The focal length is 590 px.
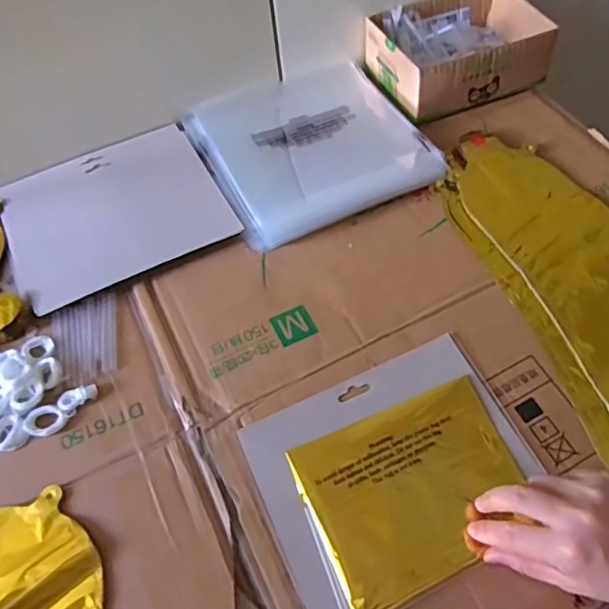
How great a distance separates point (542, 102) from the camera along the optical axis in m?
0.66

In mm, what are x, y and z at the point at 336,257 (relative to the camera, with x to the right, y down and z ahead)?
(33, -46, 562)

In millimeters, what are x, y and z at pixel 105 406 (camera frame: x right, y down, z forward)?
(-159, 82, 497)

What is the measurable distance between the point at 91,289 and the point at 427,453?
33.3cm

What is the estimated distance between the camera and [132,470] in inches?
18.16

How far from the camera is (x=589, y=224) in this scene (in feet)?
1.78

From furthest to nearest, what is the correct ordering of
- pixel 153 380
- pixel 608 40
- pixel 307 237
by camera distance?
pixel 608 40 → pixel 307 237 → pixel 153 380

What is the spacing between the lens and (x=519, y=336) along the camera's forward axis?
0.50m

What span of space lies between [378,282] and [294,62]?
34.3cm

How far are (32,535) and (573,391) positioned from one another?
42.0cm

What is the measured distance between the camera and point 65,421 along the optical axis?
48.7cm

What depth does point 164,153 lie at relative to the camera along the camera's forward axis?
639mm

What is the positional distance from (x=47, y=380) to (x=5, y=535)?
4.68 inches

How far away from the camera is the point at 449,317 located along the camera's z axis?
20.10 inches

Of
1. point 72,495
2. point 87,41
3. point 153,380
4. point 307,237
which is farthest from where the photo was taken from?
point 87,41

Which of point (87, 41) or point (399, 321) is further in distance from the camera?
point (87, 41)

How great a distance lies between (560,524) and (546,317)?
20.0 centimetres

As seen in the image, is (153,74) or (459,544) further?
(153,74)

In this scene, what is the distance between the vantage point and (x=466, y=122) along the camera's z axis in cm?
65.7

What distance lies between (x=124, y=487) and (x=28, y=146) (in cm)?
38.5

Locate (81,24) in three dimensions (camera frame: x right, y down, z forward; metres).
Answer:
(-0.231, -0.295, 0.629)

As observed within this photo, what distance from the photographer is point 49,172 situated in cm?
63.7

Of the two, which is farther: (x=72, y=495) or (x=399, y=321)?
(x=399, y=321)
